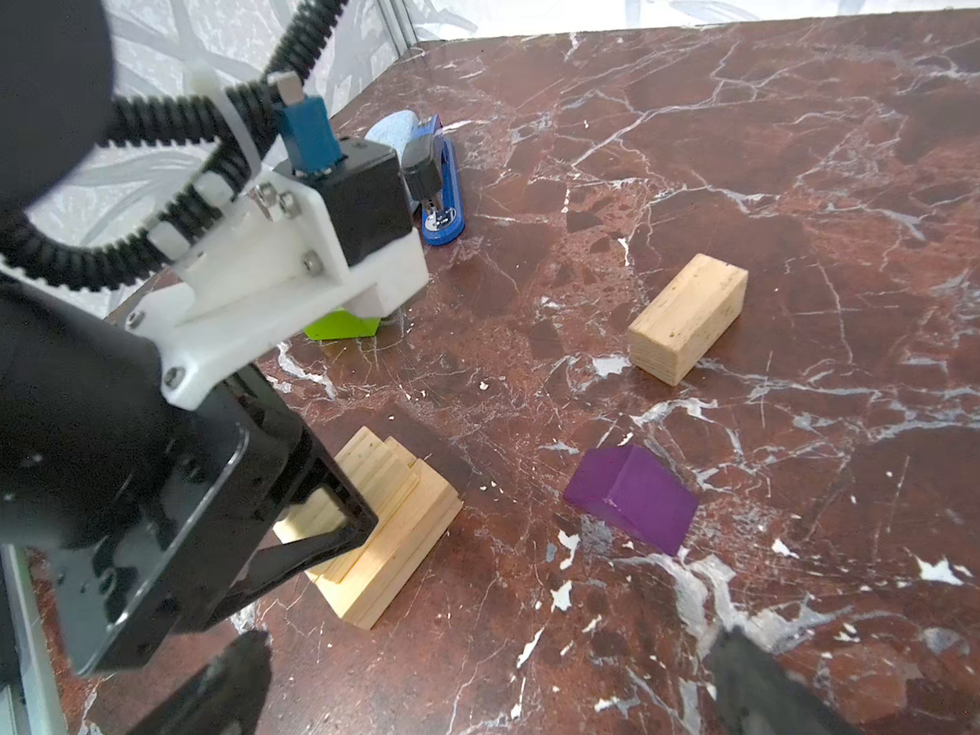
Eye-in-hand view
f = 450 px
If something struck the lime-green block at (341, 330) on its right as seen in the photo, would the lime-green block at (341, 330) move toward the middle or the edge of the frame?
The edge
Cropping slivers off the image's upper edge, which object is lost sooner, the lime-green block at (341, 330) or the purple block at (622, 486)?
The lime-green block
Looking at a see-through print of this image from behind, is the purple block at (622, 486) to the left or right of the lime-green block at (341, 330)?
Left
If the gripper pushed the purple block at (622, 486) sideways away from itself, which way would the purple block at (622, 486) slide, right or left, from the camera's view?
Right
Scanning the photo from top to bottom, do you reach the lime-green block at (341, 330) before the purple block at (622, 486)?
Yes
